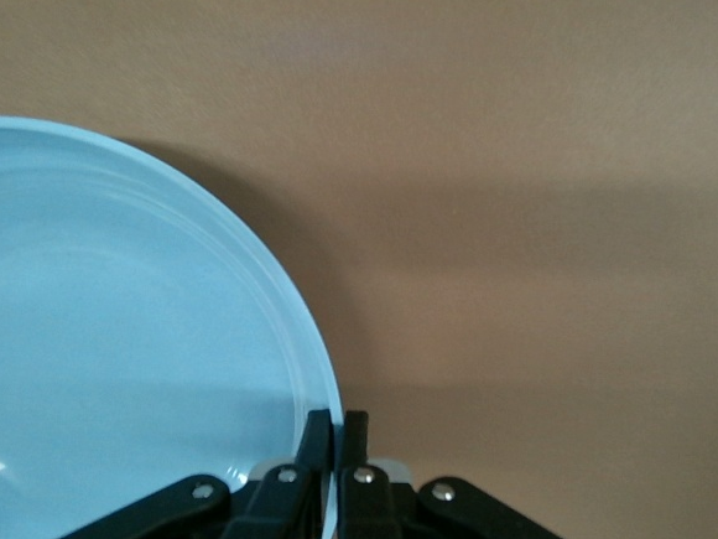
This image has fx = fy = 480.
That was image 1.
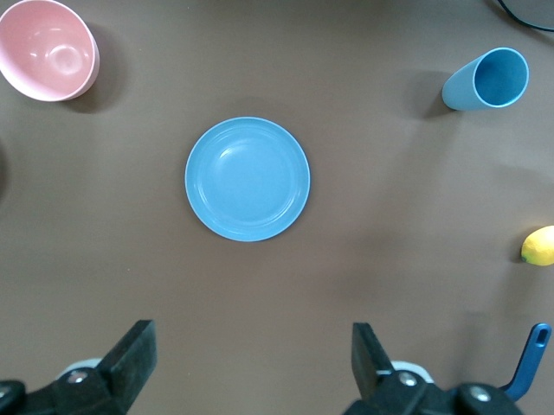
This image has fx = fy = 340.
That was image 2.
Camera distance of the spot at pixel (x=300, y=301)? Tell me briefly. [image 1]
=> It's about 5.8 inches away.
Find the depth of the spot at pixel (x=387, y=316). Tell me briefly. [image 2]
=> The spot at pixel (x=387, y=316) sits about 23.7 inches away.
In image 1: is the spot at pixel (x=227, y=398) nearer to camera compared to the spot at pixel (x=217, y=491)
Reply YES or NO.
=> NO.
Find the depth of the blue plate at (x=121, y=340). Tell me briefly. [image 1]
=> Close to 6.6 inches.
